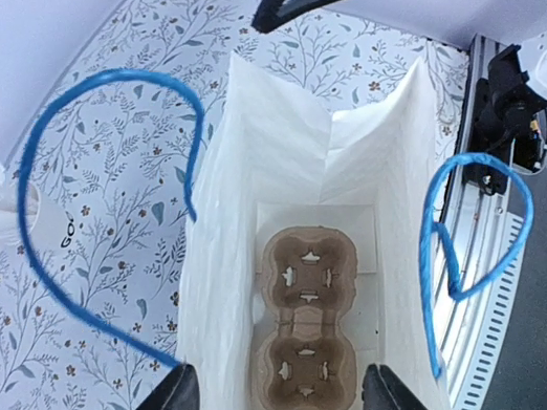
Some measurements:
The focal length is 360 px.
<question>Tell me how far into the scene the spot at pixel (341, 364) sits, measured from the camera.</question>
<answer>352 mm</answer>
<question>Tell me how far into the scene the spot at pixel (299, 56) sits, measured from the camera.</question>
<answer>543 mm</answer>
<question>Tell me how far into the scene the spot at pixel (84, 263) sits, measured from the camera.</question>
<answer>458 mm</answer>
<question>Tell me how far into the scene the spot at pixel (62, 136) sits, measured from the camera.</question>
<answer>539 mm</answer>
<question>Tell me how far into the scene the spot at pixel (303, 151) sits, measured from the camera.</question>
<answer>276 mm</answer>
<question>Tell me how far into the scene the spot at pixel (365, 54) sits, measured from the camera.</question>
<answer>534 mm</answer>
